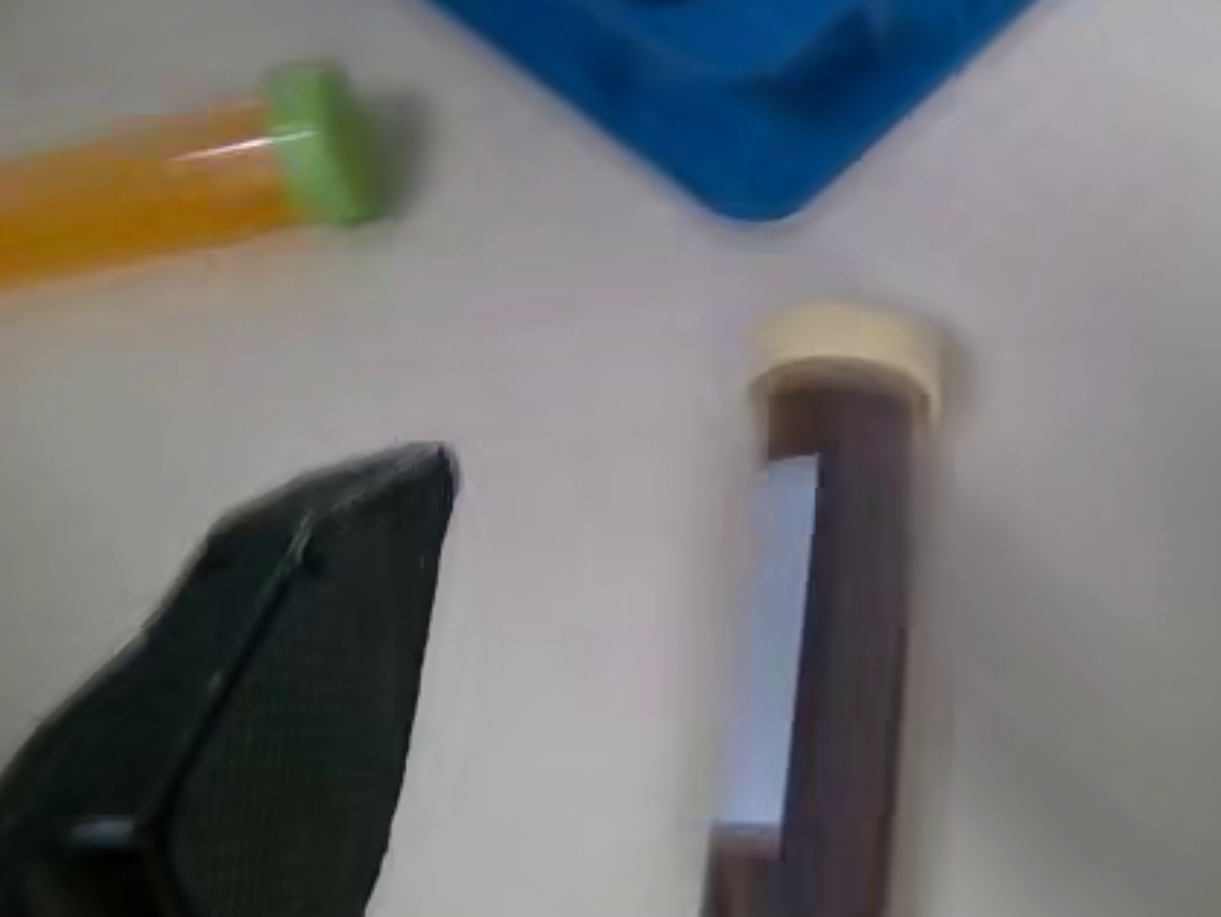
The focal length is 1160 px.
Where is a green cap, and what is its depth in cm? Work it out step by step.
Position in the image: (316, 118)
Opposite edges: (303, 64), (347, 224)
Size in pixels = sqrt((347 - 303)^2 + (224 - 64)^2) = 166 px
Real size: about 3.4 cm
Distance = focal length * real size / size in pixels = 1160 * 3.4 / 166 = 23.8 cm
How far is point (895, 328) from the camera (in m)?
0.20
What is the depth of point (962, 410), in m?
0.22
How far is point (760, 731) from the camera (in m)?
0.16
